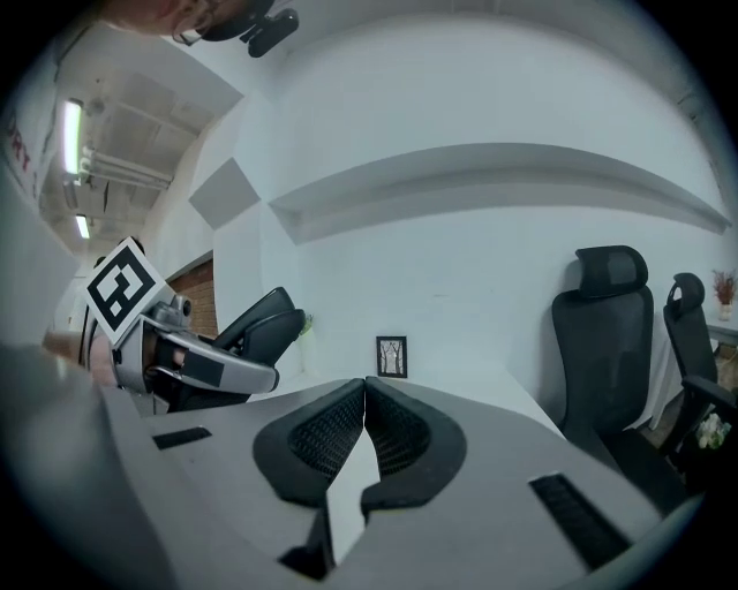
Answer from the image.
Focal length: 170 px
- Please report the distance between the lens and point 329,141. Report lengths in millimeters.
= 504
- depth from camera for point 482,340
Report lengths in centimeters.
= 52.1
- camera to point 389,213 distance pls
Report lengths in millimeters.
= 616
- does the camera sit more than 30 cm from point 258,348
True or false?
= False
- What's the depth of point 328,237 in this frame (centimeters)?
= 69.5
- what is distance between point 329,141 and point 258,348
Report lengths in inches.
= 27.6
